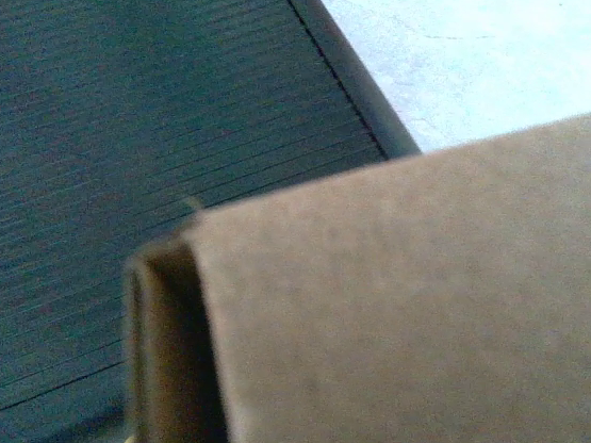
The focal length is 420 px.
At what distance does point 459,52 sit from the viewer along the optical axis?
217 millimetres

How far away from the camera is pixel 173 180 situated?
0.107m

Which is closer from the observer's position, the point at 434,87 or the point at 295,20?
the point at 295,20

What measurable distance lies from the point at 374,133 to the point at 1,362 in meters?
0.102

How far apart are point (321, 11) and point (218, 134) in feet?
0.198

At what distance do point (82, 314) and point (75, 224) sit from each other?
0.077 feet

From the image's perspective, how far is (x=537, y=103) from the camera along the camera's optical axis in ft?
0.655

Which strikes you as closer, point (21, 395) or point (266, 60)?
point (21, 395)

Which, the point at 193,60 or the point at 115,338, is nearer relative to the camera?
the point at 115,338

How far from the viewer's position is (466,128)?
0.637 ft

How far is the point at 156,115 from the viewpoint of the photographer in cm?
11.7

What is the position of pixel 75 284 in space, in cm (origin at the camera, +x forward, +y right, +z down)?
(9.5, -5.0, 1.4)

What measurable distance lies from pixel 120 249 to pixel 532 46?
0.739 ft

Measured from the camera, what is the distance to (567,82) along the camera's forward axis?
0.205 m

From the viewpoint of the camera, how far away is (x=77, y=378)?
0.085m

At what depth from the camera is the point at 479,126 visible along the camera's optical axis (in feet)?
0.638

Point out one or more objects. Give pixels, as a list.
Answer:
- raised cardboard wall [425,331]

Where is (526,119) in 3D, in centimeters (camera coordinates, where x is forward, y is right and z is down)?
(19.5, 10.9, -4.8)
